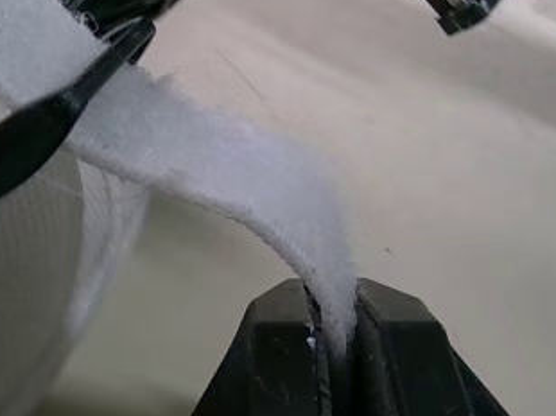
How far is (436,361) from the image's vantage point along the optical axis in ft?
0.232

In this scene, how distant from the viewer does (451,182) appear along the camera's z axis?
0.697 ft

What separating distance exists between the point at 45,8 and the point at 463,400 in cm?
5.5

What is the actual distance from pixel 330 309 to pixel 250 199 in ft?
0.050

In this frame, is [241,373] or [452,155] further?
[452,155]

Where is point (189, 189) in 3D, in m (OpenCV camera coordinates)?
(-0.009, -0.002, 0.074)

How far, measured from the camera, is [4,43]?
0.065 meters

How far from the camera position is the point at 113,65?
0.071 m

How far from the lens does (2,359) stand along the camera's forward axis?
0.093 meters

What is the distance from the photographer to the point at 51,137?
68 mm

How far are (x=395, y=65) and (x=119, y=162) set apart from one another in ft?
0.653

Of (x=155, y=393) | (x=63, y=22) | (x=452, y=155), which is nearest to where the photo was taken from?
(x=63, y=22)

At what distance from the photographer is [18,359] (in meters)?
0.096

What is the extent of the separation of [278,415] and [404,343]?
0.016m

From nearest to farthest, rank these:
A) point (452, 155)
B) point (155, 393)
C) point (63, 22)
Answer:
point (63, 22)
point (155, 393)
point (452, 155)

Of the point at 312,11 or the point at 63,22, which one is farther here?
the point at 312,11

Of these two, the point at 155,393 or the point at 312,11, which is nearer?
the point at 155,393

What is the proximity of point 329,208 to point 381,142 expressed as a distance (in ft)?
0.441

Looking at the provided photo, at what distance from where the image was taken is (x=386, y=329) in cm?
7.5

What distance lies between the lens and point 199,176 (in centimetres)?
7.4

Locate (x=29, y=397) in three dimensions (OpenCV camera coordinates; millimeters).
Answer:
(-37, 28, 103)

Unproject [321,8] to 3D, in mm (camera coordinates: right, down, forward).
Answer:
(16, -74, 267)

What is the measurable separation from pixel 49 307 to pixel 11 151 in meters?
0.039
